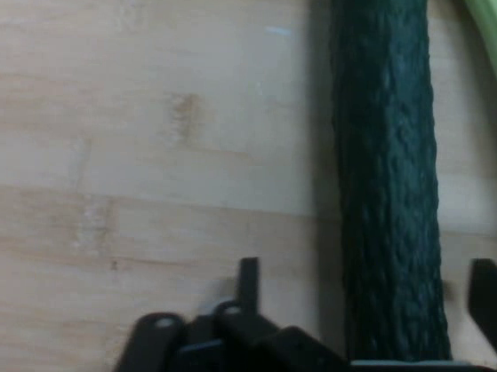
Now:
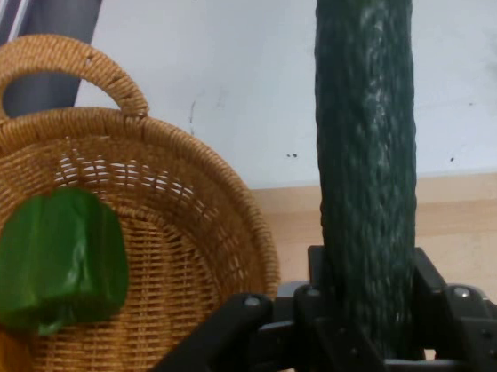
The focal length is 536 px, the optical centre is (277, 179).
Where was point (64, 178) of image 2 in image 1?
out of view
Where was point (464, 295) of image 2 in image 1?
on the gripper
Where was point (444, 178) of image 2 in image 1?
out of view
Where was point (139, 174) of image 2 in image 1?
out of view
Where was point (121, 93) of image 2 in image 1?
out of view
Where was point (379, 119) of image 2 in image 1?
moved
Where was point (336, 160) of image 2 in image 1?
moved
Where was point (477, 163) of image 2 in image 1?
out of view
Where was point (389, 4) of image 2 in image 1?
moved
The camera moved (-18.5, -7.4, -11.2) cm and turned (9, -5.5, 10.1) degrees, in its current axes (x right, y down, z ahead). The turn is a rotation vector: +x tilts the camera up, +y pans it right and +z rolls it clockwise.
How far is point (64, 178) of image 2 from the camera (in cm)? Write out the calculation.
Match in image 1: out of view, so can't triangulate
Estimated depth ≈ 37.6 cm
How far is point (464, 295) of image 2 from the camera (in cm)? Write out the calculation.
Match in image 1: it moves with the camera, so can't triangulate
Estimated depth ≈ 13.3 cm
